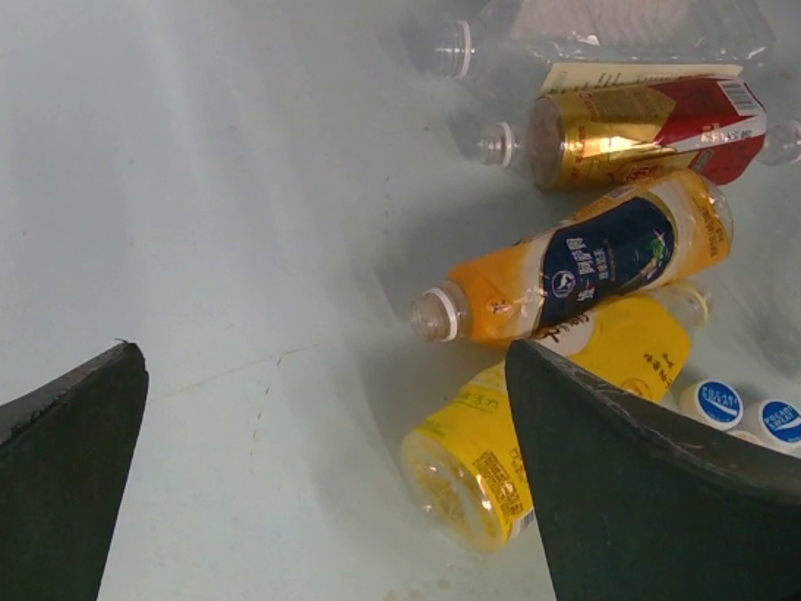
### left or right: the yellow bottle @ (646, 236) position relative to gripper in the image?
right

### Does going left move the gripper toward the dark-blue label @ (606, 254)? (Y/N)
N

### Looking at this photo, which direction (right or left) should the gripper shift to line up with the blue label @ (715, 395)?
right

### The blue label @ (715, 395) is the goal: which vertical direction on screen gets the yellow bottle there?
down

